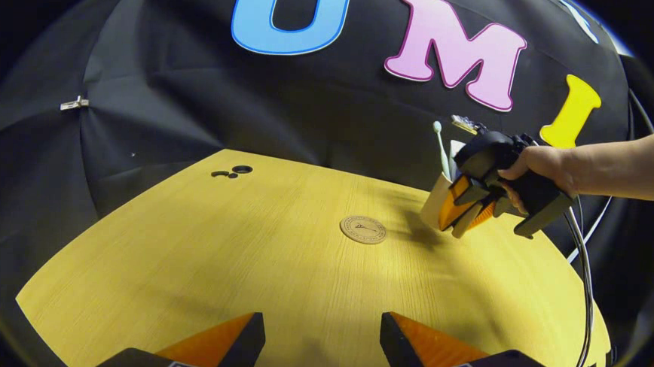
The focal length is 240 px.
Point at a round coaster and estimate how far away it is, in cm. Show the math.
Position in the image: (364, 229)
Opposite edges: (339, 221), (386, 237)
Span in the image = √((386 - 339)² + (237 - 221)²) = 50 px
True span ≈ 9.5 cm
Distance from the camera = focal length · true span / span in the image = 240 · 9.5 / 50 = 45.6 cm
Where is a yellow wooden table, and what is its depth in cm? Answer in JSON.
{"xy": [266, 274], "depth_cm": 31.0}
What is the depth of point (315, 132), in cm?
62.3
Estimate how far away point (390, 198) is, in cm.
59.5
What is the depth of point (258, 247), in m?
0.356
